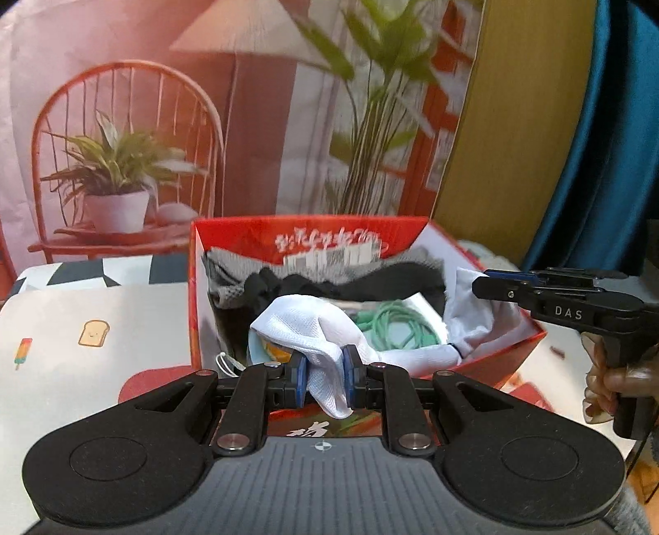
- How do point (470, 104) and point (496, 378) compare, which is closer to the camera? Reply in plain English.
- Point (496, 378), I think.
- Who is nearer to the camera, point (417, 63) or point (458, 266)? Reply in plain English.
- Point (458, 266) is the nearer one.
- Quick one: point (492, 463) or point (569, 154), which is farther out from the camera? Reply in plain English.
- Point (569, 154), by depth.
- Give the depth of point (434, 136) relative to the camera. Roughly is fine. Reply in plain English.
- Depth: 23in.
